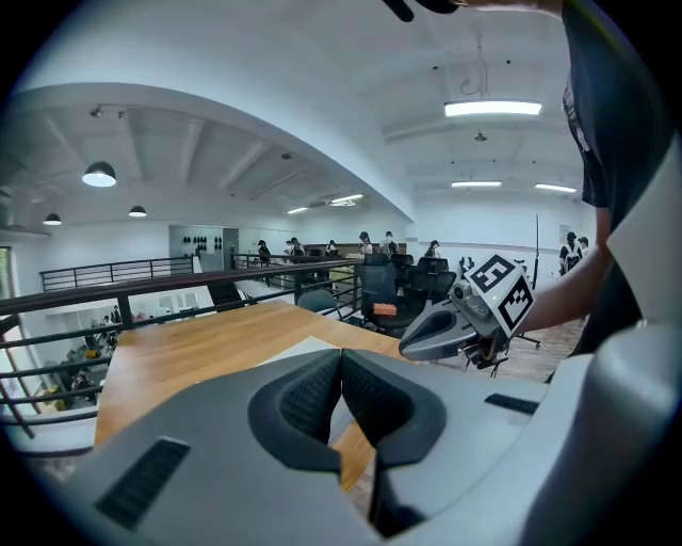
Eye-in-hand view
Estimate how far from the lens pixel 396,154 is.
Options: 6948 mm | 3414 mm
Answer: 3414 mm
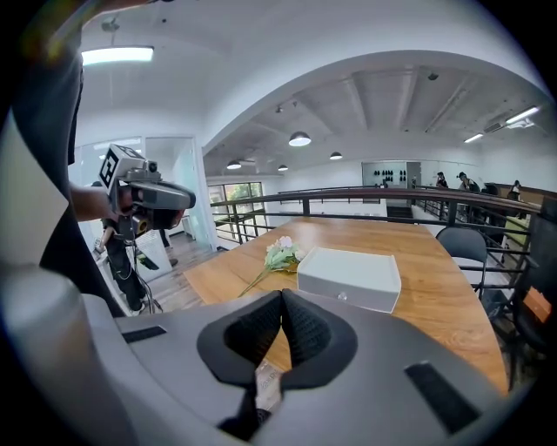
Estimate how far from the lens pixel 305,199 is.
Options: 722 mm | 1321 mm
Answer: 1321 mm
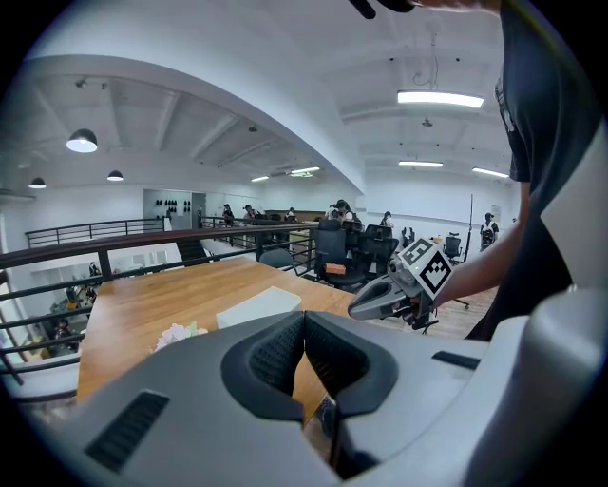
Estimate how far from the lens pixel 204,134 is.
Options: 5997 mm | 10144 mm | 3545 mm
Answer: 3545 mm
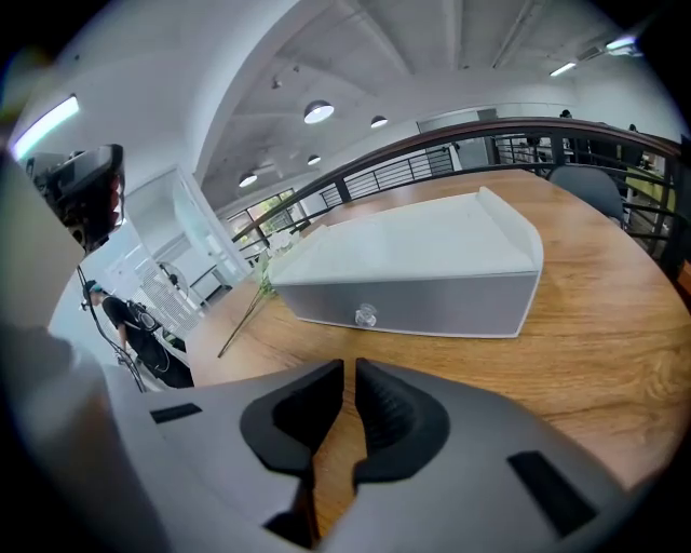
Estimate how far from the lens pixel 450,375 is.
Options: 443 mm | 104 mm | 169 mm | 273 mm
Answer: 104 mm
